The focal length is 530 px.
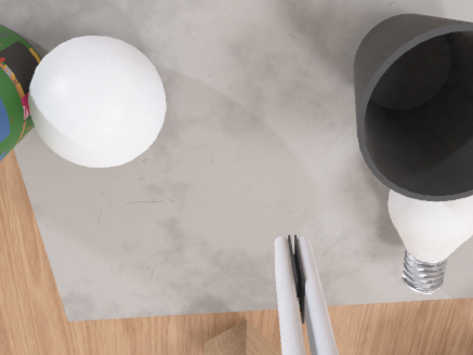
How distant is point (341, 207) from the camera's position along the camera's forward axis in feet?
1.10

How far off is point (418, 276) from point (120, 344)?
22.5cm

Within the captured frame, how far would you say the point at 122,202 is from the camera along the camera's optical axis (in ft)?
1.11

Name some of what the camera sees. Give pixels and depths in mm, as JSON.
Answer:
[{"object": "bulb", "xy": [432, 235], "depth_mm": 283}, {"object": "ball", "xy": [97, 100], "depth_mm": 240}, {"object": "cup", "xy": [446, 105], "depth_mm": 282}]

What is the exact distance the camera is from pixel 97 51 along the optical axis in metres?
0.25

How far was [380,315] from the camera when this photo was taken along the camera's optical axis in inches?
14.97

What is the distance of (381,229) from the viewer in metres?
0.34

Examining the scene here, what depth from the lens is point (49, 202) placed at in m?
0.34

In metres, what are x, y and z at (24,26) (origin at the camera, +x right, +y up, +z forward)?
(-0.114, 0.082, 0.289)

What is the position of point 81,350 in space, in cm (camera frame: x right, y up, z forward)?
(-11.7, -13.1, 40.5)

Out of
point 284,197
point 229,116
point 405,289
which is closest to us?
point 229,116

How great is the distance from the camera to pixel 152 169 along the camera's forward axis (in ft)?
1.08

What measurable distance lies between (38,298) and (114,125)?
0.19 metres

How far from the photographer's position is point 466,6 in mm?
275

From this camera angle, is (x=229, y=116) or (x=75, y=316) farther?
(x=75, y=316)

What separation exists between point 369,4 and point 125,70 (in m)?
0.13

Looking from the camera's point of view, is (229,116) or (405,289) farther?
(405,289)

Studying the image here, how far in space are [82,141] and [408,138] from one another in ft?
0.54
